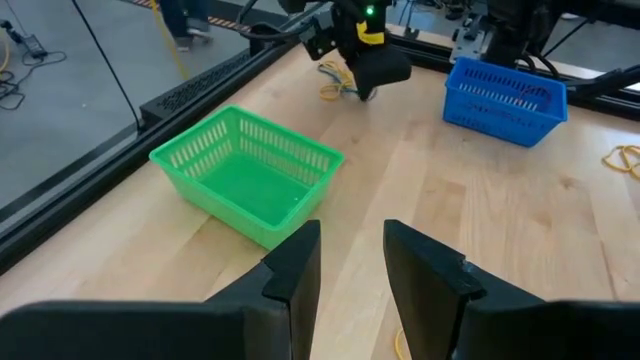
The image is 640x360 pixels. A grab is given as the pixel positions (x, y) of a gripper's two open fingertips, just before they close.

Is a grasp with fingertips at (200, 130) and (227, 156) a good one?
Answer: Yes

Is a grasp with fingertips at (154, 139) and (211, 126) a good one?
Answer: No

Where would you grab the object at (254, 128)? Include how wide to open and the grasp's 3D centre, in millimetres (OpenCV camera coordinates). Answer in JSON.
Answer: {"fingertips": [[172, 219], [241, 198]], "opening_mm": 63, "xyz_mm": [-105, 23, 298]}

